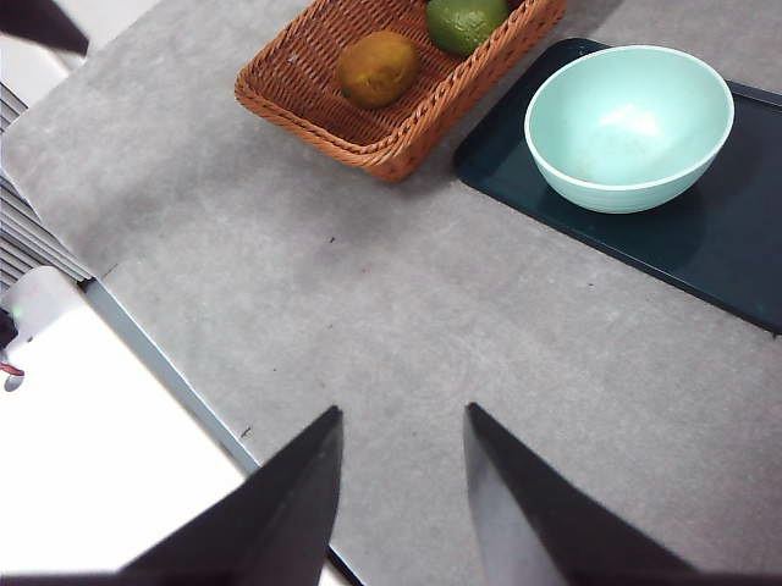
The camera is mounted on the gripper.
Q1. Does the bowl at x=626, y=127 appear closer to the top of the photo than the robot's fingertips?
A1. Yes.

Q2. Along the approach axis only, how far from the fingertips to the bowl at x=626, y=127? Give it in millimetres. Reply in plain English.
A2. Looking down the gripper's axis, the fingertips are behind the bowl at x=626, y=127 by 305 mm.

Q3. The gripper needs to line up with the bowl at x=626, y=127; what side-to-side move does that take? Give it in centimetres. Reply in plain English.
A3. To line the gripper up with the bowl at x=626, y=127, it needs to move 16.0 cm right.

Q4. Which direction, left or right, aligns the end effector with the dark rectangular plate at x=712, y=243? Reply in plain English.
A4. Aligning the TCP with the dark rectangular plate at x=712, y=243 requires a shift to the right.

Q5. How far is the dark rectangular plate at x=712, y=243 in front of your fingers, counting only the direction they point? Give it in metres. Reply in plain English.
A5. In the gripper's forward direction, the gap from the tips to the dark rectangular plate at x=712, y=243 measures 0.227 m.

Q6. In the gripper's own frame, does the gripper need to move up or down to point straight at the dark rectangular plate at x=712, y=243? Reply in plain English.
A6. In gripper coordinates, the vertical direction toward the dark rectangular plate at x=712, y=243 is down.

